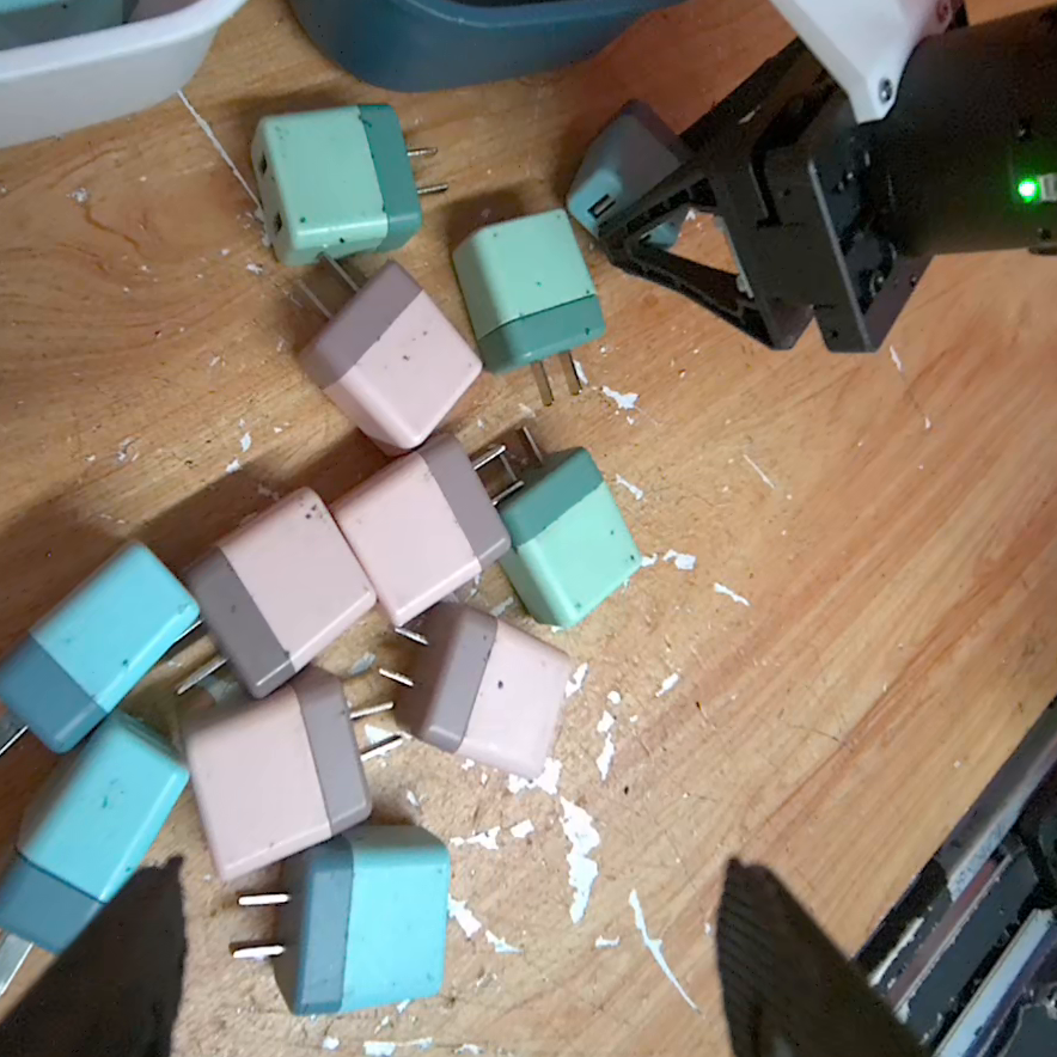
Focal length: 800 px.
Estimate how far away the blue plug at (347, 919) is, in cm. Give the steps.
True size: about 4.8 cm
Endpoints: (280, 919), (447, 919)
Apparent size = 447 - 280 = 167 px
Distance from the camera = focal length * true size / apparent size = 800 * 4.8 / 167 = 23.0 cm
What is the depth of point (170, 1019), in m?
0.092
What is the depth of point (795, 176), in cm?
22.1
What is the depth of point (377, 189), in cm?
25.6
